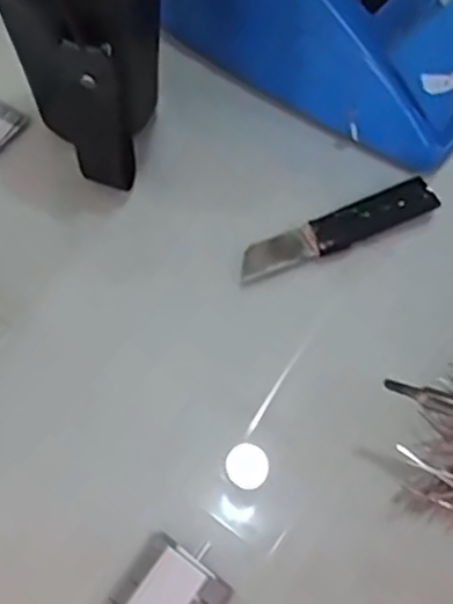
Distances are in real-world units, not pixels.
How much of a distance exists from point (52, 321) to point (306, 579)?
0.167 m

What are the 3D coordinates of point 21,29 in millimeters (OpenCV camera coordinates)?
(-95, -126, 341)

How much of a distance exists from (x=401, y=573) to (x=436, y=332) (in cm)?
11.3

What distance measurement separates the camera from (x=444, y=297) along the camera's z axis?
383 millimetres

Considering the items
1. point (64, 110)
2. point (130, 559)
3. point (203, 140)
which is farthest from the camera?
point (203, 140)

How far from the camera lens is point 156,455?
34.4 centimetres

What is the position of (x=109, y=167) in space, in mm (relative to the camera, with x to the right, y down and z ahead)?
(-61, -70, 388)

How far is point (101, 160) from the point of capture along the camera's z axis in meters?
0.387

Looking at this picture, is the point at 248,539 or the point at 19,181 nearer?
the point at 248,539

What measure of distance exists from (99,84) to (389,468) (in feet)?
0.718

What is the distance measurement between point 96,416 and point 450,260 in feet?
0.636

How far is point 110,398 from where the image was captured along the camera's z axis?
1.169 feet

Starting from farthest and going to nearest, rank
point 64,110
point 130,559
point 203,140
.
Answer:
point 203,140
point 64,110
point 130,559

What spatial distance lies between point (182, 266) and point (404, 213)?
120mm

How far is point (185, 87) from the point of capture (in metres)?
0.439

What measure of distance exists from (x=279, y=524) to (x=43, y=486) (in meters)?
0.105

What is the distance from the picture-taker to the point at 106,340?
0.369 metres

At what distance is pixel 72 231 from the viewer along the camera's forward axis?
397 millimetres

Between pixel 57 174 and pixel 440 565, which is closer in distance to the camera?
pixel 440 565

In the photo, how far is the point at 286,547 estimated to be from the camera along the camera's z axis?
1.077 ft

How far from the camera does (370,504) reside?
0.340 m

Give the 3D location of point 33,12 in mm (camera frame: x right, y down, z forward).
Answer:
(-84, -125, 320)

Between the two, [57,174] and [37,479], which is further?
[57,174]
